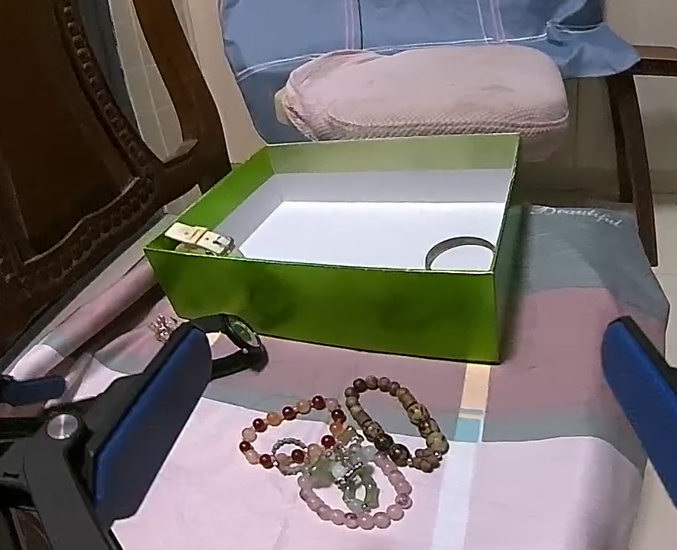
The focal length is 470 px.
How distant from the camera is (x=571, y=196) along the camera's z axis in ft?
3.75

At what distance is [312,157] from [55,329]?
0.31 meters

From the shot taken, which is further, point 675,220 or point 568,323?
point 675,220

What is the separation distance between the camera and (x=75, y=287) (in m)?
0.38

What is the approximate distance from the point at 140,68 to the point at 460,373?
1.42 metres

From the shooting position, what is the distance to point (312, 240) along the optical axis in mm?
455

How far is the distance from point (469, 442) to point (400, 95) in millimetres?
421

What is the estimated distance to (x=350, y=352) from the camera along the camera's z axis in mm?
325

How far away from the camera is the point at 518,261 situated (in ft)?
1.13

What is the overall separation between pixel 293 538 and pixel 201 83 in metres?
0.45

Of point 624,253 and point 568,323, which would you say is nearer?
point 568,323

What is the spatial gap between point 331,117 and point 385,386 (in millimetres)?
360

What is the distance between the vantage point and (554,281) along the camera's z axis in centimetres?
31.9

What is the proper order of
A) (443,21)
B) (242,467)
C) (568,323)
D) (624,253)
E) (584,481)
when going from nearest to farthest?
(584,481)
(242,467)
(568,323)
(624,253)
(443,21)

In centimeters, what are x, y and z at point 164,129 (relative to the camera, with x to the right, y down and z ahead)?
(-59.8, -45.9, 144.7)

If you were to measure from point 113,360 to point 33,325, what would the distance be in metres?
0.09

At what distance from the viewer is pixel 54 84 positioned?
1.089ft

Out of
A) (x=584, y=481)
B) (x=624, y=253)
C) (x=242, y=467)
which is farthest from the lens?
(x=624, y=253)

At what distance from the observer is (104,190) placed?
0.39m

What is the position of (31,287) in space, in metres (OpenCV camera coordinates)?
(-0.251, 0.022, 0.323)

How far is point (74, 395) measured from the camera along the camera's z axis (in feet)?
1.09

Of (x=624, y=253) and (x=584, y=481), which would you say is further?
(x=624, y=253)

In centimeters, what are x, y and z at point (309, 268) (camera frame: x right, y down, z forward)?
(-1.8, -0.4, 28.9)
